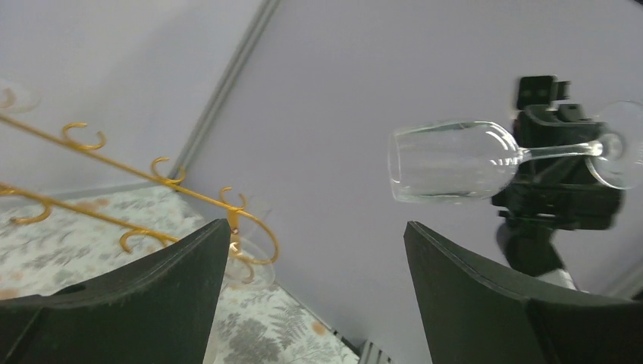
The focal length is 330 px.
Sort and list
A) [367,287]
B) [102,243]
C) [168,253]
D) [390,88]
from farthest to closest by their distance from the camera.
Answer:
[367,287] > [390,88] > [102,243] > [168,253]

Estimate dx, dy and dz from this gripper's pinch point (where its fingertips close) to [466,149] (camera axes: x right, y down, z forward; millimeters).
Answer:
(108, -46, 91)

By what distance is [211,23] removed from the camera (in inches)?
29.33

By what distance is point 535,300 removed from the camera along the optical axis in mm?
62

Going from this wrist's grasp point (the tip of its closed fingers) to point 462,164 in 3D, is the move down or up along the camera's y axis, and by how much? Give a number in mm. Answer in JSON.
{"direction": "up", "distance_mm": 34}

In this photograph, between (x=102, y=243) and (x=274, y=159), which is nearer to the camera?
(x=102, y=243)

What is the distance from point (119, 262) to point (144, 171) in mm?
325

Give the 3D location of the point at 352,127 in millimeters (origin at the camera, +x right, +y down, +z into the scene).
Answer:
(75, -146, 825)

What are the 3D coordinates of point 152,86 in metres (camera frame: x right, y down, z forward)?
(-0.379, -0.219, 0.716)

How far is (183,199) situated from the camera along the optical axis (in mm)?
935

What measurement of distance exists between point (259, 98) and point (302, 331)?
60.9 centimetres

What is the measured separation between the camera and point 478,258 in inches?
3.84

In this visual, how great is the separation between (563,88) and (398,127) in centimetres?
40.4

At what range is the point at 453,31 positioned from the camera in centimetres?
72.3

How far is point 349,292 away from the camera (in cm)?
88.1

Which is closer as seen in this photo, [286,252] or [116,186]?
[116,186]

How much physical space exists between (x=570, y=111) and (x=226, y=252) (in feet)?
1.302

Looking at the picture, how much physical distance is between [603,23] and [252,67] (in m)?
0.786

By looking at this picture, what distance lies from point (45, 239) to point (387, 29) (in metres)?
0.821

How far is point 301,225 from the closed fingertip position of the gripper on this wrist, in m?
0.760

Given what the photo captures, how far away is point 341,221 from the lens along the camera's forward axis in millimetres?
866

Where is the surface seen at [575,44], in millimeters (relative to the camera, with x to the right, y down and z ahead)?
(514, -287, 655)

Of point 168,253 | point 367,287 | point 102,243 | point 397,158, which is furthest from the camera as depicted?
point 367,287

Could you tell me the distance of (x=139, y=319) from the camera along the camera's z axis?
7.6 centimetres

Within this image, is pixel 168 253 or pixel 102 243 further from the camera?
pixel 102 243

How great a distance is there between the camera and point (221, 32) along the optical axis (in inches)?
30.88

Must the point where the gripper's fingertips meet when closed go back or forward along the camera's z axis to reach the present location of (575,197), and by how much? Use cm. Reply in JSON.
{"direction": "forward", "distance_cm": 24.0}
